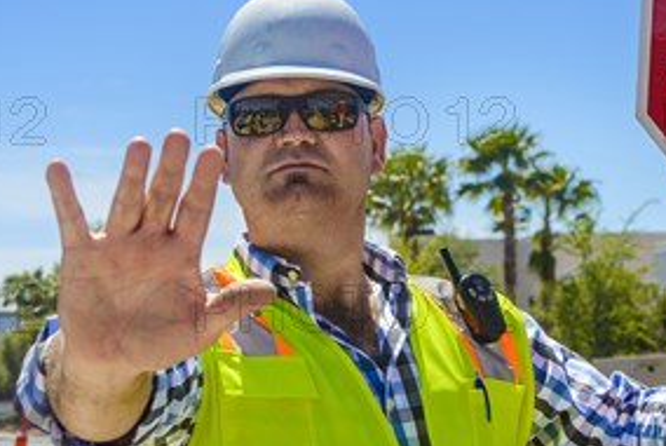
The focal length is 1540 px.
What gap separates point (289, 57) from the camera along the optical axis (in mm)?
2890

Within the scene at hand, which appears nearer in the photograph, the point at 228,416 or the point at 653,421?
the point at 228,416

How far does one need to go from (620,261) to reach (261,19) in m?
34.1

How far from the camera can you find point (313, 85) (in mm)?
2900

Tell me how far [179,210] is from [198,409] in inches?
17.9

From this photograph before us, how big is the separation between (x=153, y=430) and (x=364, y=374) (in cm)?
46

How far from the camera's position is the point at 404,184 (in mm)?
40759

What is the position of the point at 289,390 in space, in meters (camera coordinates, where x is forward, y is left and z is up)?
(2.53, 0.07, -0.27)

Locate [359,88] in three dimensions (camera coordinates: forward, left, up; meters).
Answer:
(2.97, -0.05, 0.26)

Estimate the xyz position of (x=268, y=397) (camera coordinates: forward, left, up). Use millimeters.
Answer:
(2520, 104, -283)

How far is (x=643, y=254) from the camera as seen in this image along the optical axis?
64.8 meters

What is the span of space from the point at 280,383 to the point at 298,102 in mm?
603

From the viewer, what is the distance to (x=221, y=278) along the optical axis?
277cm

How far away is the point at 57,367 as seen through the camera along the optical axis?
2.39m

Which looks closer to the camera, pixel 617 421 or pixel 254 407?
pixel 254 407

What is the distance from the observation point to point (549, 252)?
40.8 metres

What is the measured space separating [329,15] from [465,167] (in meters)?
35.8

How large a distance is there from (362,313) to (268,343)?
1.19 feet

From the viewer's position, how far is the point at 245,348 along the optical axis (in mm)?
2585

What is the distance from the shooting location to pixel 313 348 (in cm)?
263
